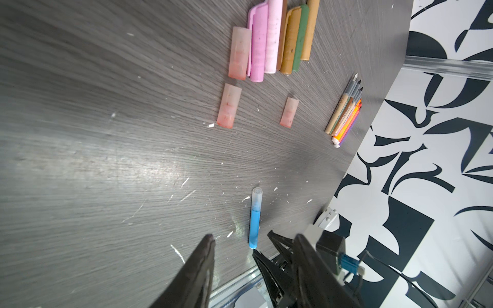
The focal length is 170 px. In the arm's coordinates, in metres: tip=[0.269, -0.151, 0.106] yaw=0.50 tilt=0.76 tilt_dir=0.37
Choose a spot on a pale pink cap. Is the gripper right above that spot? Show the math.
Pale pink cap: at (231, 93)
Going straight down, the gripper lands at: (175, 163)
Offset right in the picture ~ 0.056 m
Offset up in the picture ~ 0.050 m
Picture right, in the arm's axes = (cos(yaw), sin(yaw)) = (cos(0.50), sin(0.50)) = (0.878, 0.479)
Picture up, in the arm's axes = (-sin(yaw), cos(yaw)) = (-0.479, 0.878)
Move = offset right * picture right + offset up * picture up = 0.056 * (0.878, 0.479) + 0.050 * (-0.479, 0.878) = (0.025, 0.071) m
New position = tip + move = (0.269, -0.151) + (0.025, 0.071) = (0.294, -0.080) m
Distance to move = sqrt(0.025**2 + 0.071**2) = 0.075 m
Lined up (within 0.02 m)? 0.075 >= 0.02, so no
